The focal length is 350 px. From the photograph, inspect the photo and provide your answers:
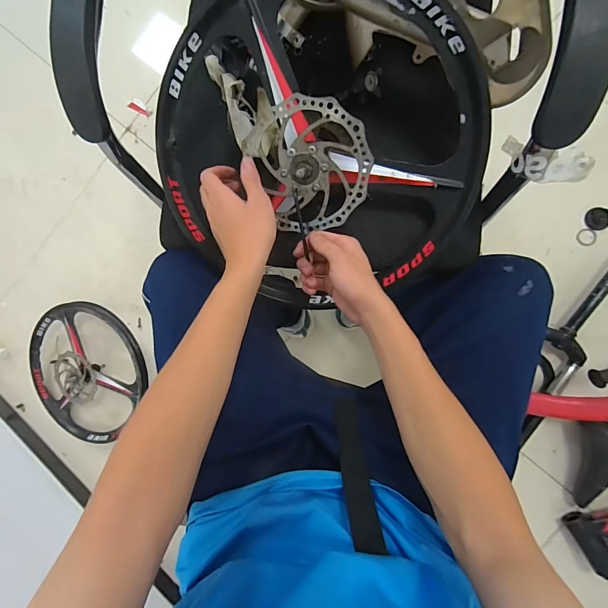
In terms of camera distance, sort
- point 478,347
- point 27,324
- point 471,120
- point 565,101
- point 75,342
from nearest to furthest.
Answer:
1. point 565,101
2. point 471,120
3. point 478,347
4. point 75,342
5. point 27,324

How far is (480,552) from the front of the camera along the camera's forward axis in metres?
0.303

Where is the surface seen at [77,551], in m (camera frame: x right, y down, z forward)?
(-0.150, 0.163, 0.224)

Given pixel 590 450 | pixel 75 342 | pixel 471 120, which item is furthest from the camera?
pixel 75 342

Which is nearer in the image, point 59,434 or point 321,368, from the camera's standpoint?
point 321,368

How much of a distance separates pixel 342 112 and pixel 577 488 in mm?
1020

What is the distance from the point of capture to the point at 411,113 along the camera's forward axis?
544mm

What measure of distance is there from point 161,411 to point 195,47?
1.366 ft

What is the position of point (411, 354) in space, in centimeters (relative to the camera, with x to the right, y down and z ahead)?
(10.9, 5.1, 36.7)

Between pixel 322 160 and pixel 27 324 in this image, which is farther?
pixel 27 324

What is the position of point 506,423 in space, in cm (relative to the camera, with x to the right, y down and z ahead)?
(24.2, 14.3, 44.1)

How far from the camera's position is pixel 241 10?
378mm

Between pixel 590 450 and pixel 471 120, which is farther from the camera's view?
pixel 590 450

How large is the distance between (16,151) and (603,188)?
169.2 cm

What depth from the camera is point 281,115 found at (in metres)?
0.380

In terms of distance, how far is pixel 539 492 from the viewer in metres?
0.936

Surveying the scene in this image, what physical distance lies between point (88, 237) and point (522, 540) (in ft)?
3.926

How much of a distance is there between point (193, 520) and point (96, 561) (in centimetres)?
24.4

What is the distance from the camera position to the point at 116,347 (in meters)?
1.060

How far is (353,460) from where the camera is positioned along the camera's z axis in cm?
43.5

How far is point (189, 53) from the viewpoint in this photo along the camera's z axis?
40.3 centimetres

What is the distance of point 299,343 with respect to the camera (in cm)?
96.4

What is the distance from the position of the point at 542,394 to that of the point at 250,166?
85.2 centimetres
